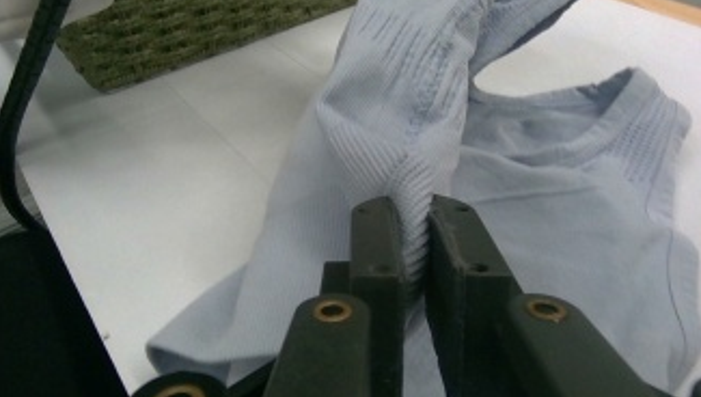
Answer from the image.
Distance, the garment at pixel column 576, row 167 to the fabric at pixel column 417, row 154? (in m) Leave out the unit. 0.172
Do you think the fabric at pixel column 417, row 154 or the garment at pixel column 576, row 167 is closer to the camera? fabric
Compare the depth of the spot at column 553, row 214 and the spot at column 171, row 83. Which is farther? spot at column 171, row 83
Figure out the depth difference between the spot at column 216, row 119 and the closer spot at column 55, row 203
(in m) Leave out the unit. 0.052
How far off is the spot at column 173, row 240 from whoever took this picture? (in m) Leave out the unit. 0.245
